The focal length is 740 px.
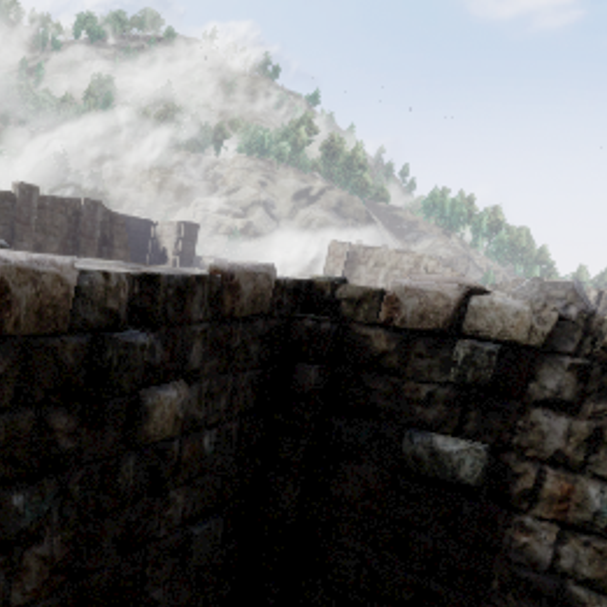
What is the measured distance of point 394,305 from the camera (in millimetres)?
7015

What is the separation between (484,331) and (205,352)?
8.29 ft

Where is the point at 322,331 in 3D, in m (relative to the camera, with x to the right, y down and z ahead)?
(0.13, 0.27, 6.90)

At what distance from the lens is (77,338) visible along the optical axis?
3.95 m

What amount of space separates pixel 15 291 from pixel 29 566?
167cm

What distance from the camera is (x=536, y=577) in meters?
6.52

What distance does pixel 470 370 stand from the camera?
6714mm

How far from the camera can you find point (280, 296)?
260 inches

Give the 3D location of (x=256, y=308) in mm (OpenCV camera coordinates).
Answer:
(-381, 44, 5992)

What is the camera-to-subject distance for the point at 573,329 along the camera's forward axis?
6.60m

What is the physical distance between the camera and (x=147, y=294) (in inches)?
179

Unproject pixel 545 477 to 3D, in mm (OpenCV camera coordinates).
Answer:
(1935, 1466, 6559)

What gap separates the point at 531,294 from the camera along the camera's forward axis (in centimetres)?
684

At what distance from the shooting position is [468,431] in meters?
6.80

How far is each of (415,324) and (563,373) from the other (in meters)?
1.21
